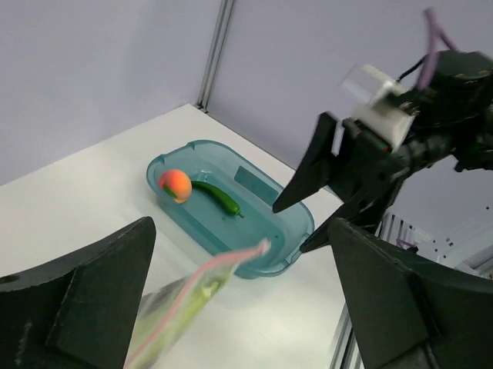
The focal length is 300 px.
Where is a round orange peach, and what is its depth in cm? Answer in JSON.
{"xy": [175, 182], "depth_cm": 64.4}
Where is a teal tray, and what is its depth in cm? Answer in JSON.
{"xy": [209, 161], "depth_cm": 78.0}
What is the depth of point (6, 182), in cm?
59.2
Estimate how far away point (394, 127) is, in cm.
26.0
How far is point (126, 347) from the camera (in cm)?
11.5
